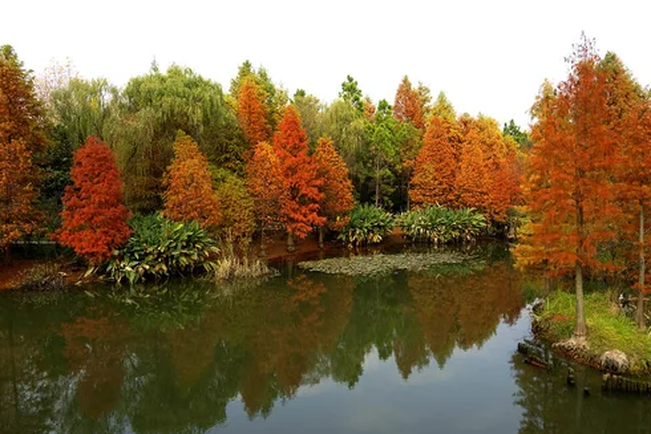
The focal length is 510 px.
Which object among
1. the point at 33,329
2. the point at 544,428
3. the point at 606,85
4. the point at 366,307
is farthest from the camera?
the point at 366,307

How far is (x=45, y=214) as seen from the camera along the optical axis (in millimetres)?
24128

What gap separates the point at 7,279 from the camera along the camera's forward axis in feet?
77.8

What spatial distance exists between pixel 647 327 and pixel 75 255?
24670mm

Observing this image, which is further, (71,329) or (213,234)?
(213,234)

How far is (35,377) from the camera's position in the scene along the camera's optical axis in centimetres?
1344

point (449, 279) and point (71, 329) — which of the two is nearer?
point (71, 329)

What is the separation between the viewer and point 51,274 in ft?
76.8

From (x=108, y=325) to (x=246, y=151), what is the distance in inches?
669

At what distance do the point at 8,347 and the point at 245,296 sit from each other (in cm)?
870

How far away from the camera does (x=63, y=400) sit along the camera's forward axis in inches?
476

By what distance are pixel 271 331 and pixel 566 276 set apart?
13098 mm

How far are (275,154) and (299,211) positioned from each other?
379 cm

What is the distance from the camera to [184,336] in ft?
55.1

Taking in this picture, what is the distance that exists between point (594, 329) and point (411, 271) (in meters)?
14.0

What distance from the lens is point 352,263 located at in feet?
97.6

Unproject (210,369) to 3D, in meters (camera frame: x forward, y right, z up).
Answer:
(13.99, -3.11, -4.15)

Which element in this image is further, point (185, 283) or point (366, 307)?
point (185, 283)

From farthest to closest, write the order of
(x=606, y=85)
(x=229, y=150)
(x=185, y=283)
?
(x=229, y=150) → (x=185, y=283) → (x=606, y=85)

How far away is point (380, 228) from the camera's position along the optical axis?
37095mm

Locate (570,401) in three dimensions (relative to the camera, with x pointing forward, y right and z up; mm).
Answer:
(11191, 5445, -4100)

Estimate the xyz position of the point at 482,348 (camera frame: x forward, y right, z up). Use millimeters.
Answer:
(15416, 4801, -4005)

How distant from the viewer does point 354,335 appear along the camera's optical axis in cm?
1712
